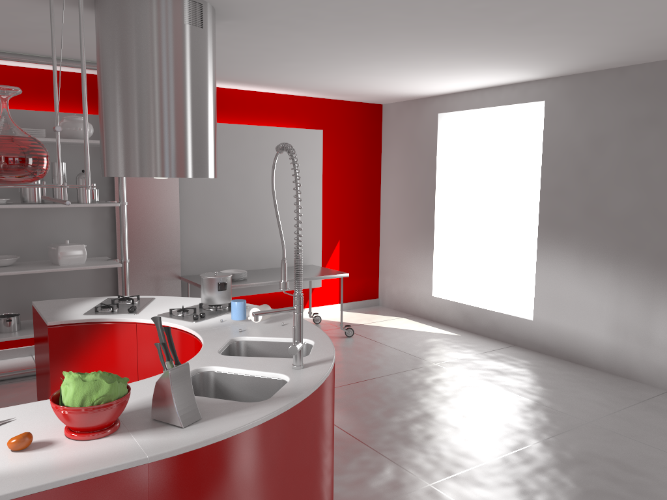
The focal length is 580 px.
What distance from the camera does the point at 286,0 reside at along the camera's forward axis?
3.09m

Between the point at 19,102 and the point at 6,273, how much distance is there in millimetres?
1650

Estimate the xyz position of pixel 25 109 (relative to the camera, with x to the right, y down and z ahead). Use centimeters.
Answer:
(-272, -124, 511)

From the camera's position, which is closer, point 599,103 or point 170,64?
point 170,64

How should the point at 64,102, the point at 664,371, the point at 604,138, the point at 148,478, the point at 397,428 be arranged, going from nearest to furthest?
the point at 148,478 → the point at 397,428 → the point at 664,371 → the point at 604,138 → the point at 64,102

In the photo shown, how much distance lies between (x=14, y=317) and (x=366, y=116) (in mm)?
4510

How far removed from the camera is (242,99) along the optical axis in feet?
20.5

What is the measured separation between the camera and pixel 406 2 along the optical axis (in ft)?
10.2

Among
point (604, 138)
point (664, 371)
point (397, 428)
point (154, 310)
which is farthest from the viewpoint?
point (604, 138)

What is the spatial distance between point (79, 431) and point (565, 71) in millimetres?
4770

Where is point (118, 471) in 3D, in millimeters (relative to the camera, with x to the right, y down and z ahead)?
(-583, 600, 1568)

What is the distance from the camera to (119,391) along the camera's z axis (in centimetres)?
173

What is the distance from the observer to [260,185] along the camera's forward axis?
616 cm

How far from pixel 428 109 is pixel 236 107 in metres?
2.19

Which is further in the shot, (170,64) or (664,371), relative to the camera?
(664,371)

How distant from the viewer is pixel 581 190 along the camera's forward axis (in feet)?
16.8

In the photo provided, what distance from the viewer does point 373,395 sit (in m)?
4.45

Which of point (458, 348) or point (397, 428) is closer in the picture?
point (397, 428)

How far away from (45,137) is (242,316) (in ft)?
9.97

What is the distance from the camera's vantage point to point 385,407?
13.8 feet

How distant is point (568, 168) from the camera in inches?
206

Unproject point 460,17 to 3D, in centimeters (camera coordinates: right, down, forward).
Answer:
(74, -136, 338)

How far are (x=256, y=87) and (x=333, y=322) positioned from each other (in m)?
2.74
